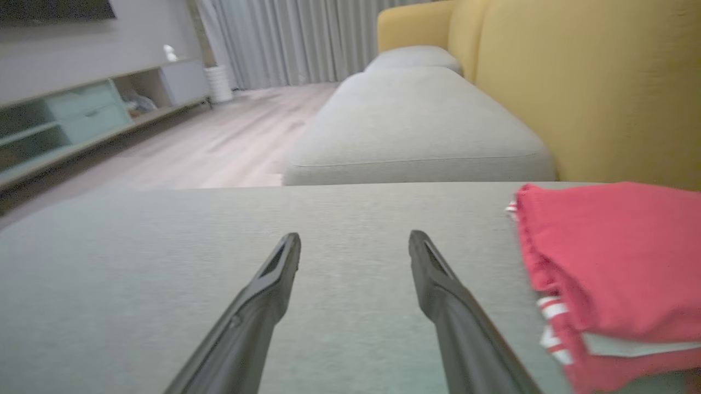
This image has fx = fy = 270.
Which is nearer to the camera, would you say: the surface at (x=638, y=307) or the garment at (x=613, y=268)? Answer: The surface at (x=638, y=307)
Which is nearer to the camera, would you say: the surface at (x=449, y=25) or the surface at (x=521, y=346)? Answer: The surface at (x=521, y=346)
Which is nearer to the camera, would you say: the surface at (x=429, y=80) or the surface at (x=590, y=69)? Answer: The surface at (x=590, y=69)
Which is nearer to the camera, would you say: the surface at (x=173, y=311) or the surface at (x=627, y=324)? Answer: The surface at (x=627, y=324)
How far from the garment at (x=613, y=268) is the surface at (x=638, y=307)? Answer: 2.9cm
